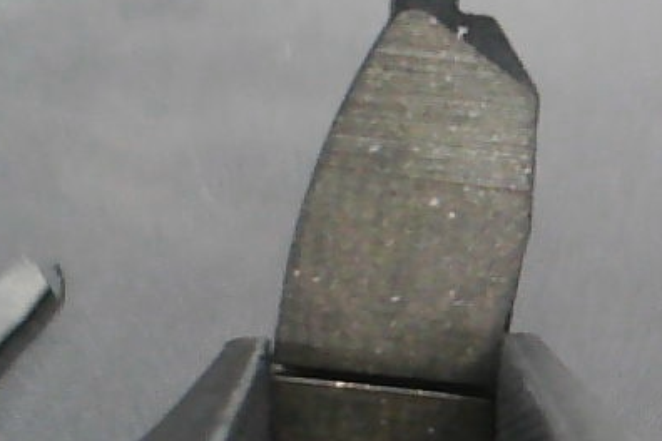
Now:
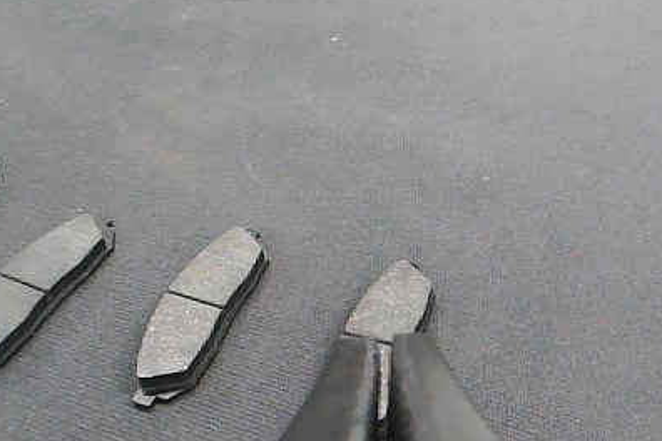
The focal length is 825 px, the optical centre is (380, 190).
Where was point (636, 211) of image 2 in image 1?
[622, 194]
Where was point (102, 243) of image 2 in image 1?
[50, 292]
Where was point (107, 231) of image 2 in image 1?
[54, 278]
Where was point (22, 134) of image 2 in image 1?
out of view
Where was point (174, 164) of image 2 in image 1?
[125, 199]
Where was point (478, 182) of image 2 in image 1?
hidden
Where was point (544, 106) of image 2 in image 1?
hidden
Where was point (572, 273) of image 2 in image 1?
[561, 267]
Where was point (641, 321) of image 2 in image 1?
[640, 311]
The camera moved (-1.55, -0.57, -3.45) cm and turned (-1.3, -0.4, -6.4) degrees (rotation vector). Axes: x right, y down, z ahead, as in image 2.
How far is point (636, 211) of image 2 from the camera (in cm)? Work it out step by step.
In image 1: (622, 194)
Lens distortion: small
Corrected for the turn = (622, 194) rotated by (1.3, 0.4, 6.4) degrees = (627, 203)
Parallax in x = 627 - 636 = -9 px, too small to triangulate
Depth ≈ 48.1 cm
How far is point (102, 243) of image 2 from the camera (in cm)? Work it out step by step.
In image 1: (50, 292)
Lens distortion: small
Corrected for the turn = (50, 292) rotated by (1.3, 0.4, 6.4) degrees = (49, 236)
Parallax in x = 49 - 102 = -53 px
Pixels from centre = 49 - 380 = -331 px
Depth = (focal length * move right - pixels from centre * move ahead) / parallax = (825 * (-1.55) - (-331) * (-3.45)) / (-53) = (-1278.75 - 1141.95) / (-53) = -2420.7 / (-53) = 45.7 cm
